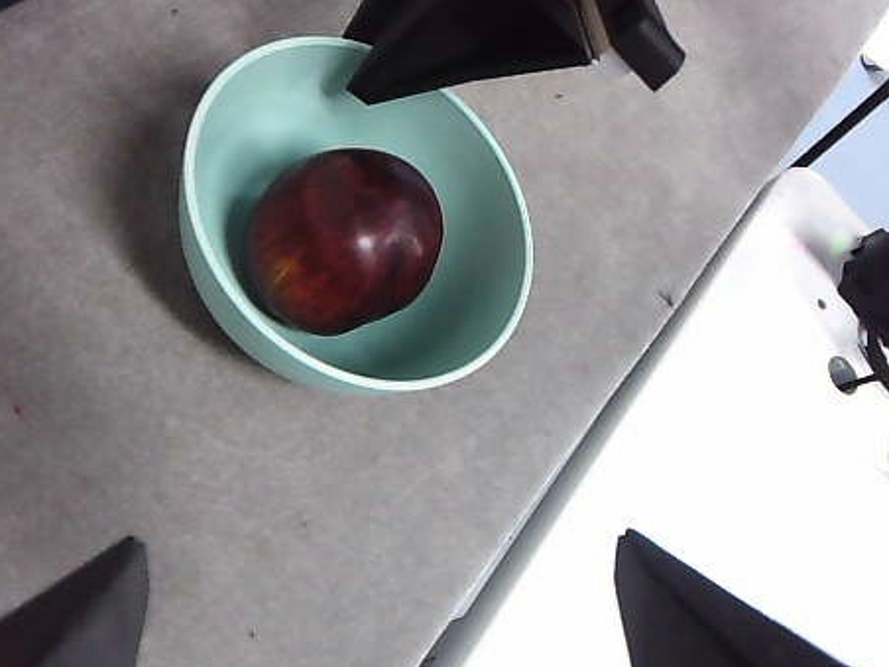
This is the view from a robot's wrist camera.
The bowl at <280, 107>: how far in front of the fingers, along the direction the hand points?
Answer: 21 cm forward.
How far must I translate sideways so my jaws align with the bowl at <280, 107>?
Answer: Roughly 4 cm left.
